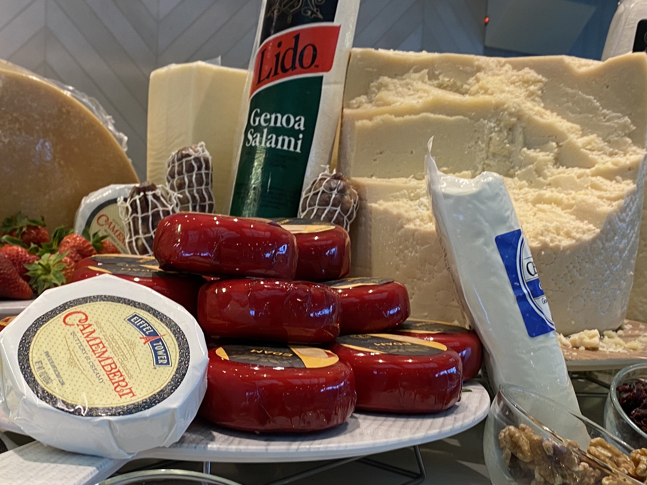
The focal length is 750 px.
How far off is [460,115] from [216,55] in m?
2.27

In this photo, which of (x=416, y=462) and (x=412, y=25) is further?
(x=412, y=25)

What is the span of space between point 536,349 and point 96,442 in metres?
0.54

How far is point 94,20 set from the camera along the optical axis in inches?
114

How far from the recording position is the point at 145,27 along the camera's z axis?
3.05 metres

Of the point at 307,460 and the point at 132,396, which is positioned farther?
the point at 307,460

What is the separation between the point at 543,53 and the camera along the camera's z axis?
452cm

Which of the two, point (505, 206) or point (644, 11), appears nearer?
point (505, 206)

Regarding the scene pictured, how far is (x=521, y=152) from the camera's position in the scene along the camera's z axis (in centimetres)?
125

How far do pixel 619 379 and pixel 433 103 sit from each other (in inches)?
20.5

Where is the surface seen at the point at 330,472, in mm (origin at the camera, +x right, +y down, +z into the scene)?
(9, 280, 894)

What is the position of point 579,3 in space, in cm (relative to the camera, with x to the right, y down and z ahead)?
(141, -131, 438)

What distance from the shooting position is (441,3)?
398 cm

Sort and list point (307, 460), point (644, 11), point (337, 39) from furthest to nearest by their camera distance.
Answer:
point (644, 11) > point (337, 39) > point (307, 460)

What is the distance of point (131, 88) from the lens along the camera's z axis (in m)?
3.02

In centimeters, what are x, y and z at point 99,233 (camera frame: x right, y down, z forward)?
(-38, -1, 127)

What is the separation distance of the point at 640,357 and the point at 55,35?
96.4 inches

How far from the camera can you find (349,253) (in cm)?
106

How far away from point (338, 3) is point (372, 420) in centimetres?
70

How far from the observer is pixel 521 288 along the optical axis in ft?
2.96

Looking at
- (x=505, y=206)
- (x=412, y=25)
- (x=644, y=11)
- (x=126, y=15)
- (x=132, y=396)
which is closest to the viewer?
(x=132, y=396)

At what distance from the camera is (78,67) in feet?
9.41

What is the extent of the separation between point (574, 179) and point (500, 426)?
0.55 meters
